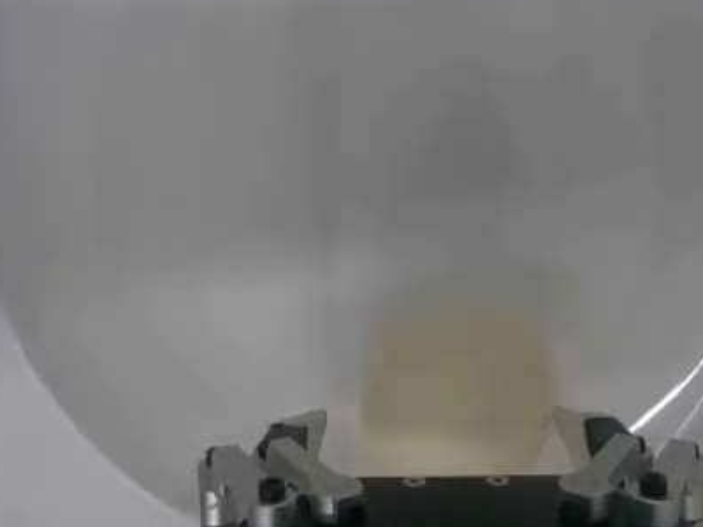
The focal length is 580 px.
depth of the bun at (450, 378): 238 millimeters
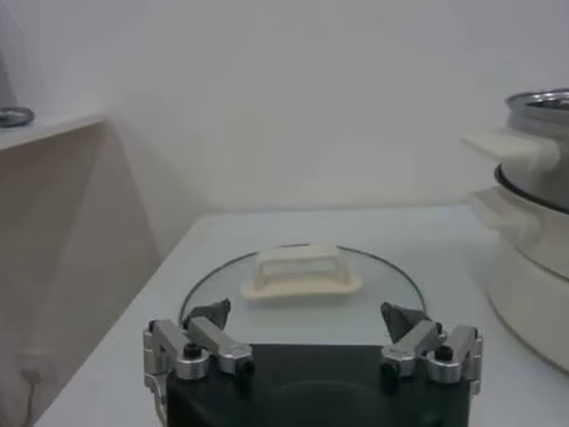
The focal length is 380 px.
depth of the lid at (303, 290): 422 millimeters
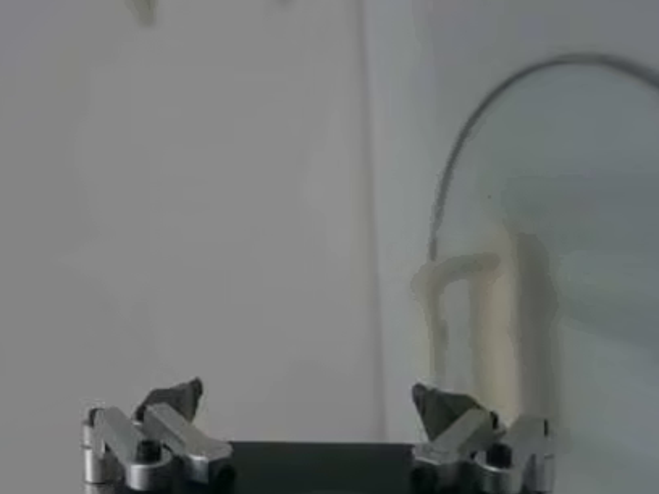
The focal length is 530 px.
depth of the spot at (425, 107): 406 millimeters
